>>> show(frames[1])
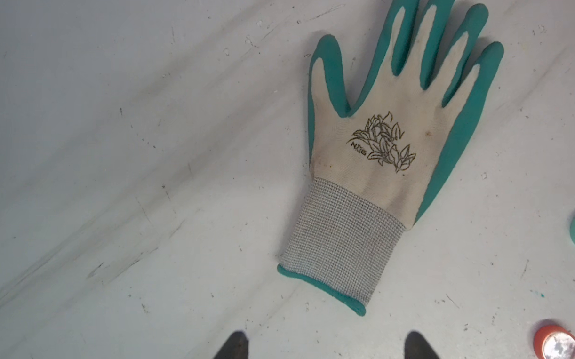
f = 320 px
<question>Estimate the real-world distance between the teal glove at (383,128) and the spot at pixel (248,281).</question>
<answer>Straight line: 14.7 centimetres.</answer>
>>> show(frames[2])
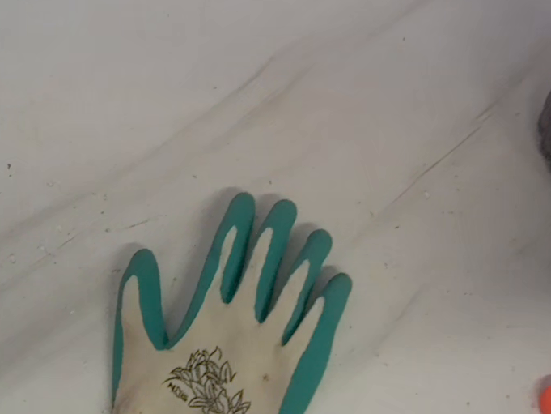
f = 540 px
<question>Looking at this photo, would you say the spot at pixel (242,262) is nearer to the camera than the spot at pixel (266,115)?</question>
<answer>Yes.</answer>
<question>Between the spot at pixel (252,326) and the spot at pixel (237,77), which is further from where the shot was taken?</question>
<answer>The spot at pixel (237,77) sits farther back.</answer>
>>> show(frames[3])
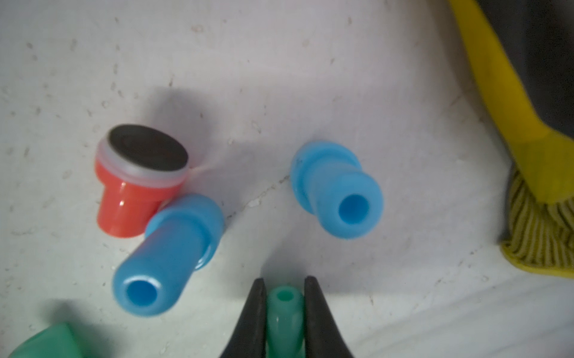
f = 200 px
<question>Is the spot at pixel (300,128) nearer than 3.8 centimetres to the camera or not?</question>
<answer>No.</answer>
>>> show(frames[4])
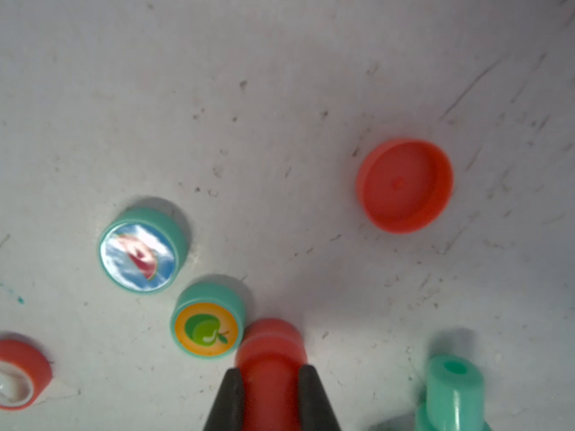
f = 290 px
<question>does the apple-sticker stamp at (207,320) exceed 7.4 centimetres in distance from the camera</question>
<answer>Yes.</answer>
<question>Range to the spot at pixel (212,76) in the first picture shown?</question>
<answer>Roughly 26.0 centimetres.</answer>
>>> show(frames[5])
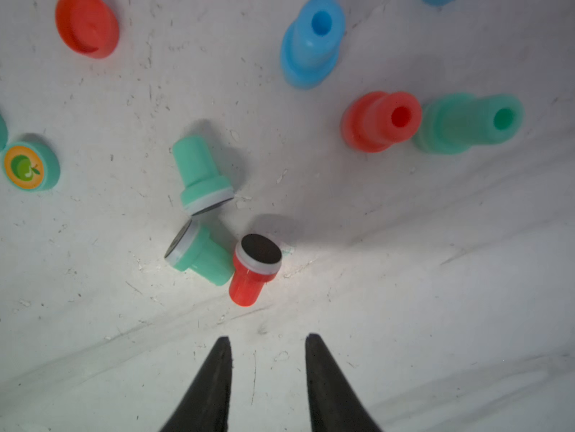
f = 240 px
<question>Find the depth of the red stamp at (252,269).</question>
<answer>The camera is 12.3 centimetres from the red stamp at (252,269).</answer>
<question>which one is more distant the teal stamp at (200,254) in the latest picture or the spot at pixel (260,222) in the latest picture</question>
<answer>The spot at pixel (260,222) in the latest picture is the more distant one.</answer>
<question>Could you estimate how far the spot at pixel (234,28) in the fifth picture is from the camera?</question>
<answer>Roughly 11.7 centimetres from the viewpoint.</answer>
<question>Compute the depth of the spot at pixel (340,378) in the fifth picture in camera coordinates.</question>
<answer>Estimated at 7.4 centimetres.</answer>
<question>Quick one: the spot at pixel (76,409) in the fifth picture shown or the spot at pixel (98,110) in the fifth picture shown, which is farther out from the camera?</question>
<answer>The spot at pixel (76,409) in the fifth picture shown, it's more distant.</answer>
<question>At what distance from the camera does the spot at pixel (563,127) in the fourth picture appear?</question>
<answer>Estimated at 9.3 centimetres.</answer>
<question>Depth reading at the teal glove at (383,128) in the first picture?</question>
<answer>Its depth is about 22.1 centimetres.</answer>
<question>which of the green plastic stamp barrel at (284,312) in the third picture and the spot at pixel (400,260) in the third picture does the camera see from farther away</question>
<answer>The spot at pixel (400,260) in the third picture sits farther back.</answer>
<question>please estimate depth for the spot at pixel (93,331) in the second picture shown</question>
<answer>Looks like 30.1 centimetres.</answer>
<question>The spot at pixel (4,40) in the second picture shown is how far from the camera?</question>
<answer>37.9 centimetres or so.</answer>
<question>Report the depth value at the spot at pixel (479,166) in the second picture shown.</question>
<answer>Depth: 41.4 centimetres.</answer>
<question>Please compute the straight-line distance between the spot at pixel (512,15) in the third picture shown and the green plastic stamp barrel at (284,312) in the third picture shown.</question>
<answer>Roughly 12.0 centimetres.</answer>
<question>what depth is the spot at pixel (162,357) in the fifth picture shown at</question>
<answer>Estimated at 16.1 centimetres.</answer>
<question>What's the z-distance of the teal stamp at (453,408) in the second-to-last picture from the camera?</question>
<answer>The teal stamp at (453,408) in the second-to-last picture sits about 10.8 centimetres away.</answer>
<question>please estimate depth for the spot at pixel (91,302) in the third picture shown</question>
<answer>The spot at pixel (91,302) in the third picture shown sits about 9.5 centimetres away.</answer>
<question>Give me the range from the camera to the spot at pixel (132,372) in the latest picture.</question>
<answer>Maybe 16.3 centimetres.</answer>
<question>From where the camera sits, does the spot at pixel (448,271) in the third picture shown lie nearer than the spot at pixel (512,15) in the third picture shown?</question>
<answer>No.</answer>
